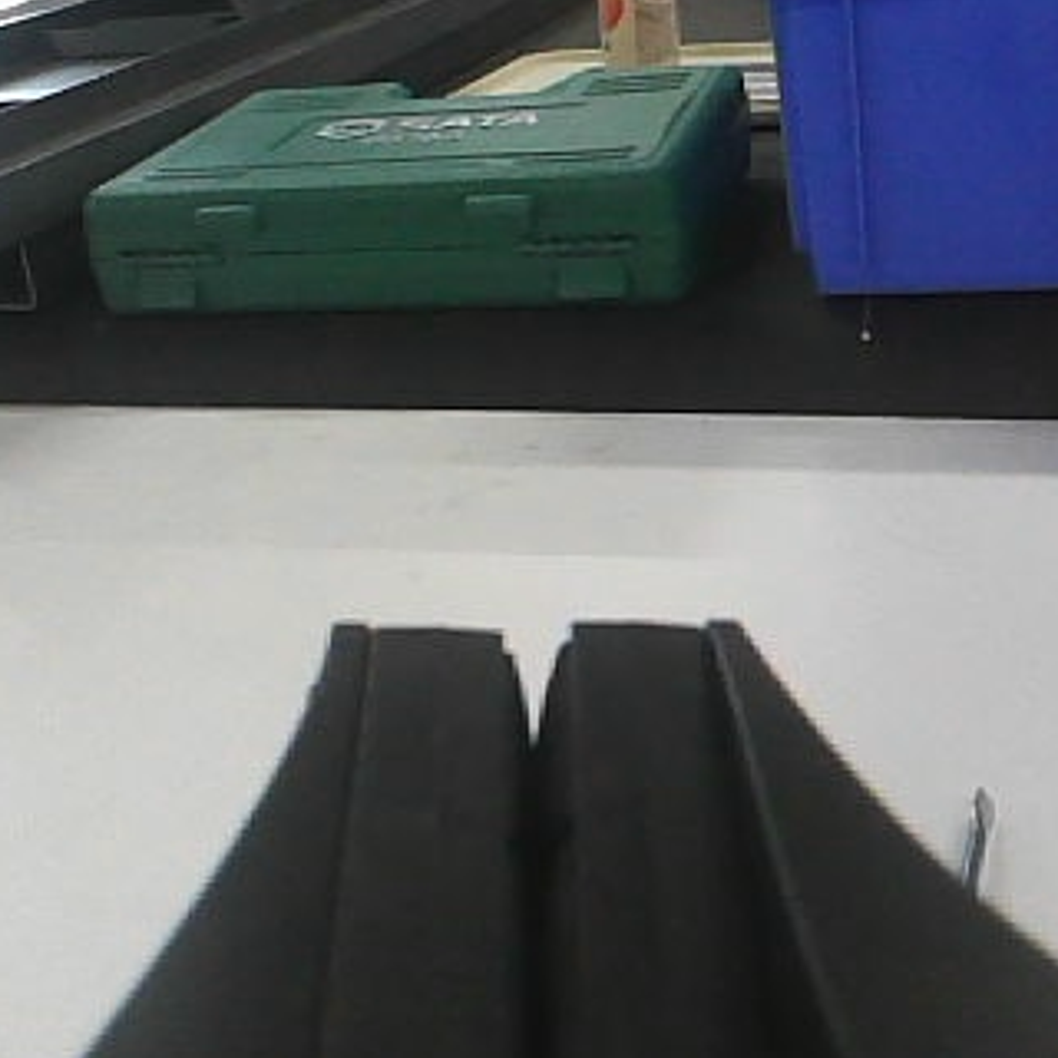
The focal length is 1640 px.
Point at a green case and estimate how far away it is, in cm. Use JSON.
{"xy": [586, 190], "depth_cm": 82.9}
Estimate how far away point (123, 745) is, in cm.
57.3
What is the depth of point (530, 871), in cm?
9.0
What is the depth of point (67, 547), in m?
0.74
